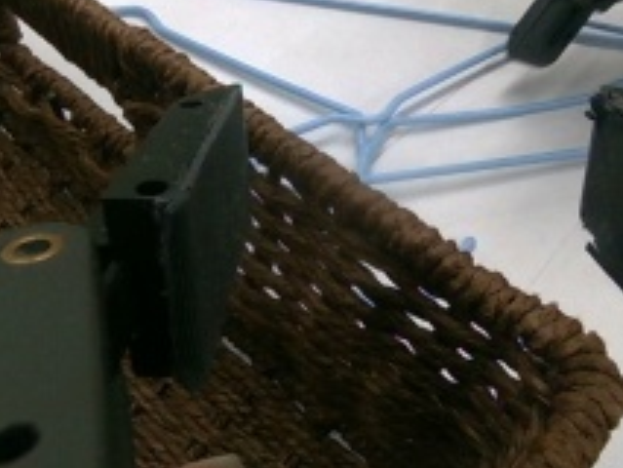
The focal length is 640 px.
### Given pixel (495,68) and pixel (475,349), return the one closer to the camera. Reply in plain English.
Pretty sure it's pixel (475,349).

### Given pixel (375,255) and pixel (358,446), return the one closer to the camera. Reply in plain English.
Pretty sure it's pixel (375,255).

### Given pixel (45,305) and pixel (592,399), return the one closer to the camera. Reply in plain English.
Pretty sure it's pixel (45,305).

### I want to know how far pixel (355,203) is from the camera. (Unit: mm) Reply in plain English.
The depth is 136 millimetres.

